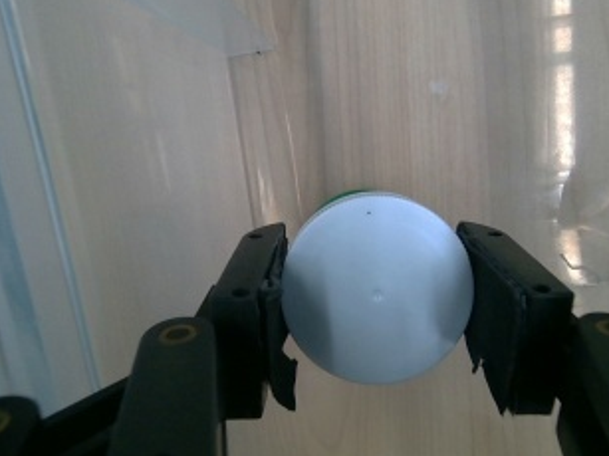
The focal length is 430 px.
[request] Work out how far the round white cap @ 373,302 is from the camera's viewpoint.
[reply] 8.7cm
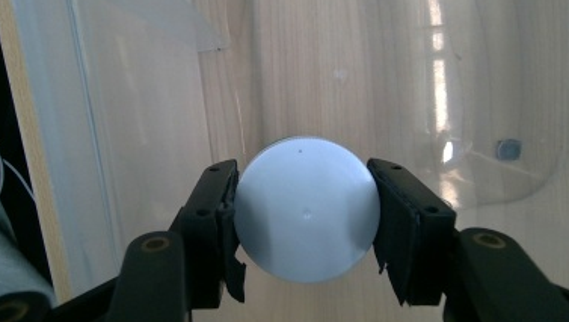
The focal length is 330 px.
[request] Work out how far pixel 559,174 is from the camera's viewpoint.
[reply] 16.5cm
